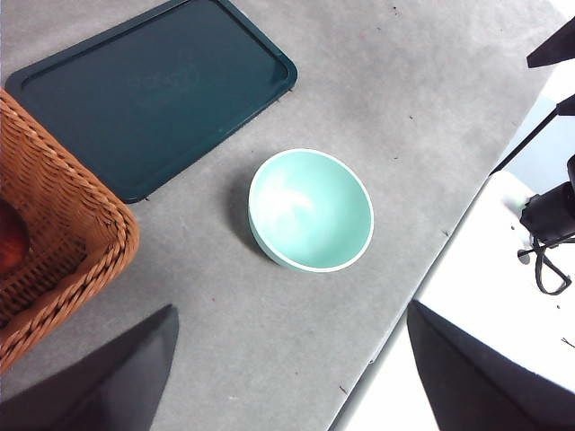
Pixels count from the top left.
| the red apple lateral side vs the fingertips | left |
| the wicker basket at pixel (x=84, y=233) sideways distance from gripper | left 165 mm |
| fingertip plane to the wicker basket | 191 mm |
